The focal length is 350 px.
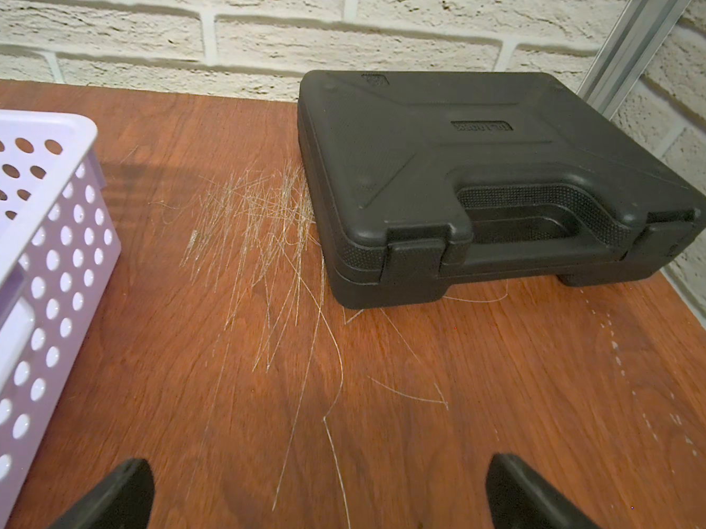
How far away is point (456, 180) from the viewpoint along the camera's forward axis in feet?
0.709

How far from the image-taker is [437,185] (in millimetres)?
206

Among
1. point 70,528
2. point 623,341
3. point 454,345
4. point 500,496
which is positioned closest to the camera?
point 70,528

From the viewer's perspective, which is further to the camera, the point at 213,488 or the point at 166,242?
the point at 166,242

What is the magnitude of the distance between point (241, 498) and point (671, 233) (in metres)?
0.283

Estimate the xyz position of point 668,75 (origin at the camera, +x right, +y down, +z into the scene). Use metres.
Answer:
(0.311, -0.174, 0.386)

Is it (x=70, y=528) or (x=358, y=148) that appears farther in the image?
(x=358, y=148)

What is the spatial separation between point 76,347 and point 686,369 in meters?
0.337

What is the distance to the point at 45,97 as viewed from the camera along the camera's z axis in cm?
32.7

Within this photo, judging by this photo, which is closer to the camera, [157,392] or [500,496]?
[500,496]

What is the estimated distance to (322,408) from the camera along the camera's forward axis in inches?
6.84

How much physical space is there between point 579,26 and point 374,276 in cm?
39.6

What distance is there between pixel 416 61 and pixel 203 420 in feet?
1.303

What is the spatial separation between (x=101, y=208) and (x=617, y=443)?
0.292 m

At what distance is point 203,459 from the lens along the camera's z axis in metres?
0.151

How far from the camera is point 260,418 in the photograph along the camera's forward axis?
0.166 meters

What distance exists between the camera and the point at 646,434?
193 millimetres

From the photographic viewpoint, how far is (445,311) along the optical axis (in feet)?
0.729

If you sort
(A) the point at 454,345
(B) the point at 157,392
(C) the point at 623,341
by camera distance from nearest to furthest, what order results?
(B) the point at 157,392, (A) the point at 454,345, (C) the point at 623,341

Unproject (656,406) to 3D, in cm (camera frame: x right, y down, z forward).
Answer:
(16.3, 7.2, 20.5)

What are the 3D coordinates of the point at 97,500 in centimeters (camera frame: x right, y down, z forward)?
(-5.5, 4.7, 7.0)

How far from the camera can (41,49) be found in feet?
1.166

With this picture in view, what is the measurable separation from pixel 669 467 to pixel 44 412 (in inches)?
11.51
